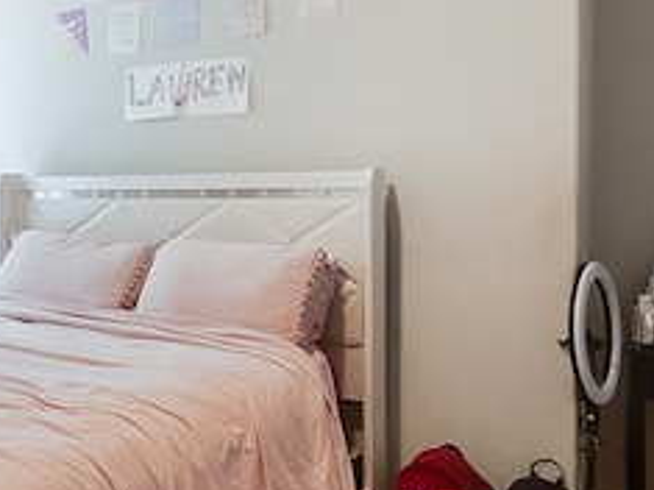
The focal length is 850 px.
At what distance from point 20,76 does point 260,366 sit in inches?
78.7

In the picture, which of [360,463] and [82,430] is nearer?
[82,430]

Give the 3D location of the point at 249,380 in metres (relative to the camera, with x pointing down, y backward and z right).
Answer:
(0.33, -2.12, -0.20)

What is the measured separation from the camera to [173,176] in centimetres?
315

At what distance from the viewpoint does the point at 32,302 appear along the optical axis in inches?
114

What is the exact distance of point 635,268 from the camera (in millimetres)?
3361

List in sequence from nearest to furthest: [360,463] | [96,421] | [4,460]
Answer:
[4,460], [96,421], [360,463]

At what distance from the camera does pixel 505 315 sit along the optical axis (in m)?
2.92

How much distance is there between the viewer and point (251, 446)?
1936 mm

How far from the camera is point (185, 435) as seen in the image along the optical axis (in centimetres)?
170

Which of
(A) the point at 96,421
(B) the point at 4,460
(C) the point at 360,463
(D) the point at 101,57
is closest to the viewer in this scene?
(B) the point at 4,460

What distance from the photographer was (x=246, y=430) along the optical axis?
1.94 meters

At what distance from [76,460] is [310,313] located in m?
1.28

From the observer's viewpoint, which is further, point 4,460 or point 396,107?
point 396,107

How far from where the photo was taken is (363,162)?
10.0 ft

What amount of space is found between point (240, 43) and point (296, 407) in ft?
5.01

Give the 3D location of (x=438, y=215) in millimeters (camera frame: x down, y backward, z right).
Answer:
(-98, -2976, 343)

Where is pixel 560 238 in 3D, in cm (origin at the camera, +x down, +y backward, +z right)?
(-2, -285, 68)

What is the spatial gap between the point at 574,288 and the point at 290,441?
105 cm

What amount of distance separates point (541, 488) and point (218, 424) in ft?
3.82

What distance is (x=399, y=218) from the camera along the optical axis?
3.02 meters

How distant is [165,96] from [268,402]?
63.1 inches

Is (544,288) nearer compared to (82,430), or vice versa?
(82,430)
